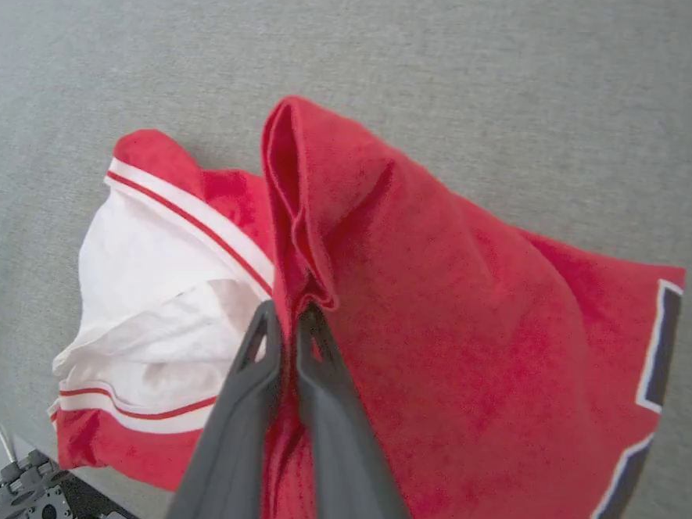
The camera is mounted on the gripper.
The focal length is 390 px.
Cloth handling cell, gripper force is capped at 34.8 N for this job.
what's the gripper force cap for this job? The gripper force is capped at 34.8 N.
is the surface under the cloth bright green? No, the surface under the cloth is grey.
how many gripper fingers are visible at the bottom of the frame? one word Two
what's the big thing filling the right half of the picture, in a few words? Red fabric with dark-and-white edging
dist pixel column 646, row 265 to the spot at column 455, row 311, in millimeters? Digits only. 89
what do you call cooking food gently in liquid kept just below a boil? Simmering
